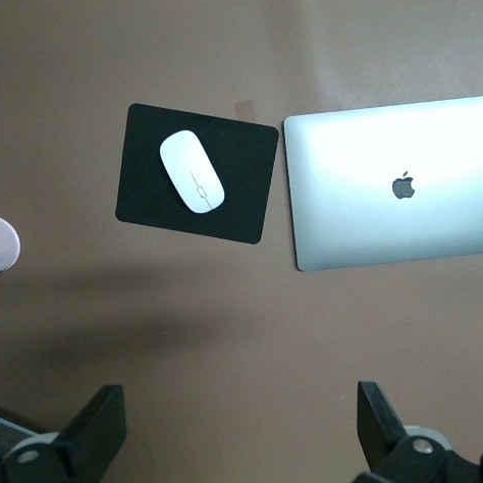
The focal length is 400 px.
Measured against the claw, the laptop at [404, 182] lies right.
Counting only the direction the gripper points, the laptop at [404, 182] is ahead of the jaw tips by 38 cm.
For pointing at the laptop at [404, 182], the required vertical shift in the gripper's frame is up.
